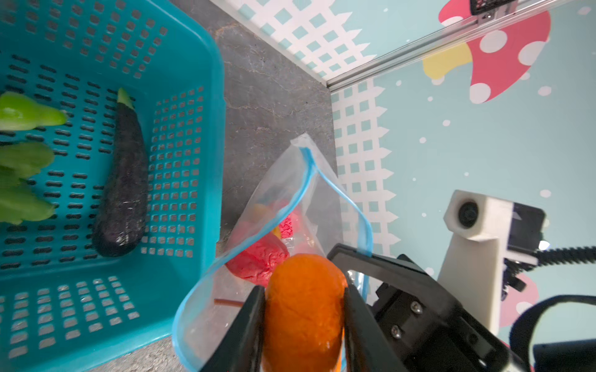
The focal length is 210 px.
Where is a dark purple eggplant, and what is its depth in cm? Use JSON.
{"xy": [124, 180], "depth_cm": 20.2}
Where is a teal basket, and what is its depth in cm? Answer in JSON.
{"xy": [180, 80], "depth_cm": 23.5}
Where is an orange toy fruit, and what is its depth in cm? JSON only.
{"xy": [304, 309], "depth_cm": 7.6}
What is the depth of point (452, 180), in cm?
52.8
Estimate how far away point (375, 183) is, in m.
0.642
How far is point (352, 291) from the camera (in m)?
0.084
